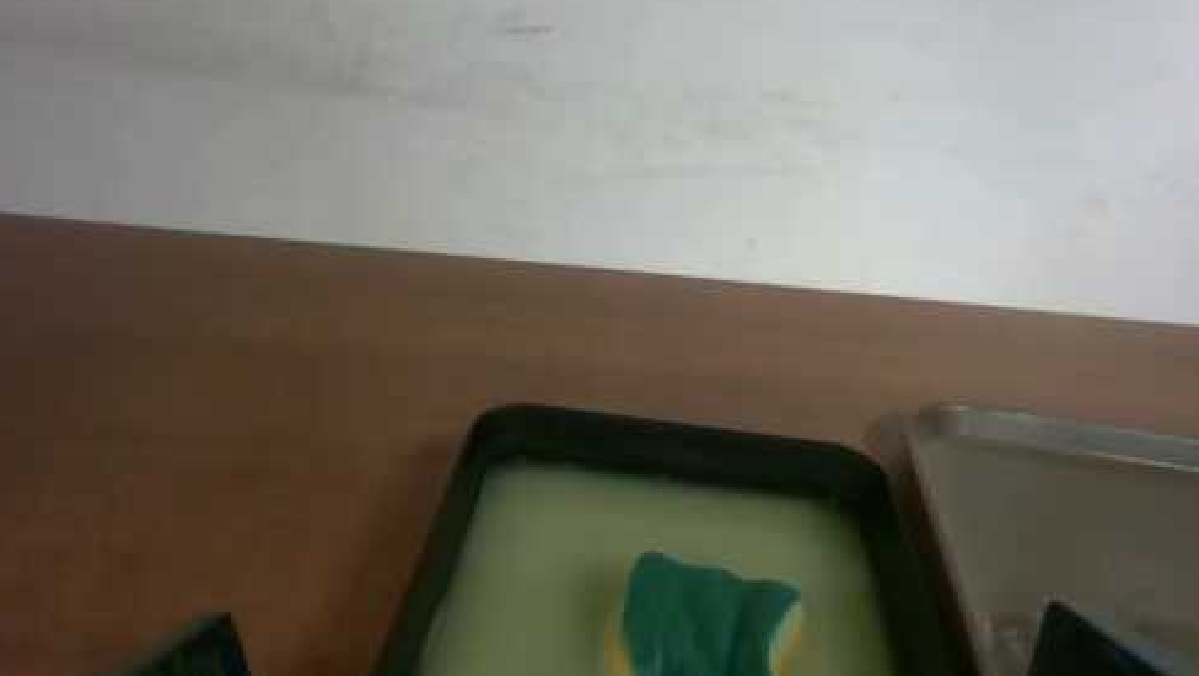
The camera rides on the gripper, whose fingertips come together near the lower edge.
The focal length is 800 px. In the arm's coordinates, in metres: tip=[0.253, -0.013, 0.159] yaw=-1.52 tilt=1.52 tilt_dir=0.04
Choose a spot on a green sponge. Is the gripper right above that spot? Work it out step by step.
Green sponge: at (701, 640)
Going straight down, the gripper lands: below the picture
Error right in the picture ~ 0.038 m
Error up in the picture ~ 0.127 m
Picture right, in the arm's axes = (cos(yaw), sin(yaw)) = (cos(-1.52), sin(-1.52)) = (0.051, -0.999)
Picture up, in the arm's axes = (-sin(yaw), cos(yaw)) = (0.999, 0.051)
Move = error right * picture right + error up * picture up = 0.038 * (0.051, -0.999) + 0.127 * (0.999, 0.051) = (0.129, -0.031) m
New position = tip + move = (0.253, -0.013) + (0.129, -0.031) = (0.382, -0.044) m
Distance to move = sqrt(0.129**2 + (-0.031)**2) = 0.133 m
Lined up (within 0.02 m)? 0.133 >= 0.02, so no
